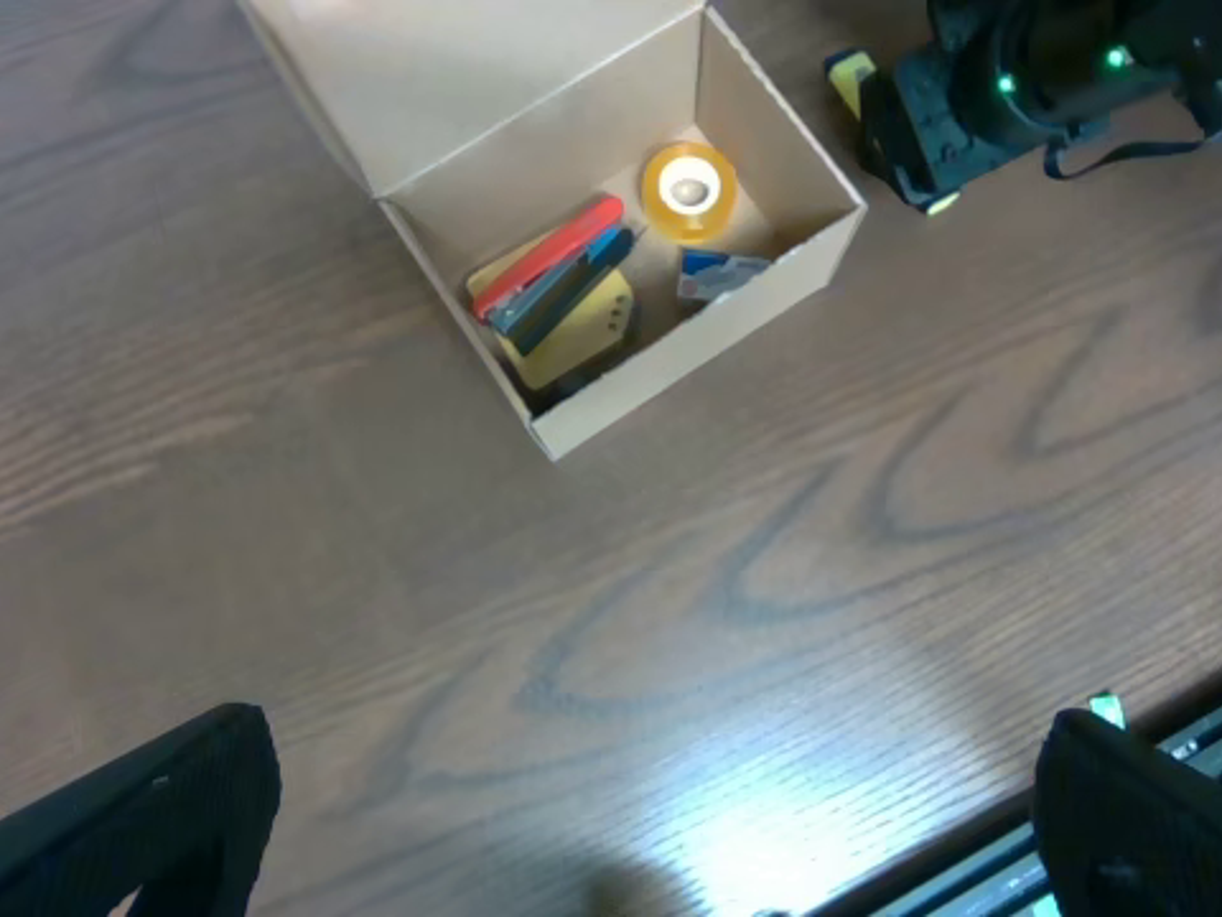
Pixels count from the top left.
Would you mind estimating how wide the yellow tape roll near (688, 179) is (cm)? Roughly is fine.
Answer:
roughly 5 cm
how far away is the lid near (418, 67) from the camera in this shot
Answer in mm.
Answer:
412 mm from the camera.
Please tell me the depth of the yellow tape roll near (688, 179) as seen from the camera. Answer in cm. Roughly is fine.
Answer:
49 cm, roughly.
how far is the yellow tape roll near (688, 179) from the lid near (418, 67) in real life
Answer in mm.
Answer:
Estimated: 162 mm.
